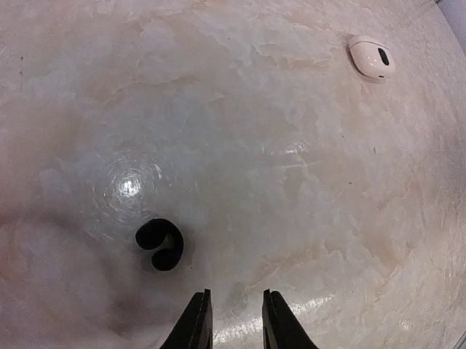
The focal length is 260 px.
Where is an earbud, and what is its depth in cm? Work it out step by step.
Location: (151, 235)
Edges: (147, 221), (177, 263)
Span in the image = √((177 − 147)² + (263 − 221)²) = 52 px
True span ≈ 2.6 cm
Distance = focal length × true span ÷ span in the image = 260 × 2.6 ÷ 52 = 13.0 cm
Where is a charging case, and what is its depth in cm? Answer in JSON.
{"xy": [373, 57], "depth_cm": 19.4}
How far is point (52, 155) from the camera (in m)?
0.120
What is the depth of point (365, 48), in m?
0.195
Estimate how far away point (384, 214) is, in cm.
18.9
